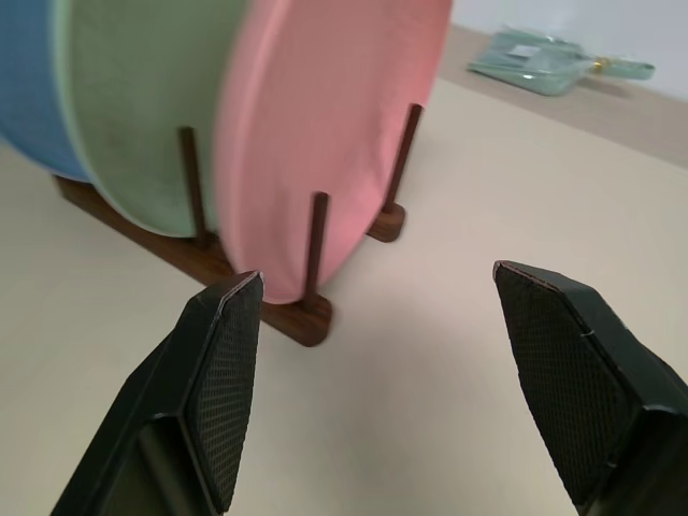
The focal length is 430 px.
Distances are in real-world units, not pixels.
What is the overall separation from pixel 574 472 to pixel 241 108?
0.361 ft

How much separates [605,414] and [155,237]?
24.2 cm

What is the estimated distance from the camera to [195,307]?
2.93 inches

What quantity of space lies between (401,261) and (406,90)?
0.358 feet

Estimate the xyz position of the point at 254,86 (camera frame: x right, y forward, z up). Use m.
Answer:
(-0.023, 0.113, 0.046)

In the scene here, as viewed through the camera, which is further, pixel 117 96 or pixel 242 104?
pixel 117 96

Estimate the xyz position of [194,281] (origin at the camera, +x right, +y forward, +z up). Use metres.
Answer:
(-0.087, 0.255, -0.014)

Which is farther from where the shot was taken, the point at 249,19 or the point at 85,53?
the point at 85,53

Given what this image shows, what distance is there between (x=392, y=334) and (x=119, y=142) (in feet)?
0.54

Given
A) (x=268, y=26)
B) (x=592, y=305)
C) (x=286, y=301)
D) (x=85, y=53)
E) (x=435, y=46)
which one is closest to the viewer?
(x=592, y=305)

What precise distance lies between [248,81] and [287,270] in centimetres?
10.4

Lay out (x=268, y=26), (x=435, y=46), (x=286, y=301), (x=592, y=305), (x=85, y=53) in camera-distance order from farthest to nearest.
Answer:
(x=435, y=46), (x=286, y=301), (x=85, y=53), (x=268, y=26), (x=592, y=305)

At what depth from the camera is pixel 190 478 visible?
0.203 ft

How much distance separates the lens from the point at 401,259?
0.924 feet

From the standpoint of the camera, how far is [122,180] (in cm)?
18.9

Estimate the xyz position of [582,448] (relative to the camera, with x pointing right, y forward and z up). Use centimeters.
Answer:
(3.9, 6.7, -3.0)

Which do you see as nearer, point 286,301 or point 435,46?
point 286,301

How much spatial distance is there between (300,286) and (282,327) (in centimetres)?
2.8

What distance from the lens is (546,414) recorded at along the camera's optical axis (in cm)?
7.7

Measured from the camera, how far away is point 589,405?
0.212ft

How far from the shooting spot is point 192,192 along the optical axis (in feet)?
0.68

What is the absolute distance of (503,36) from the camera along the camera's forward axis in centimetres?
58.0

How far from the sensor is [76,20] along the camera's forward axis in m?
0.14
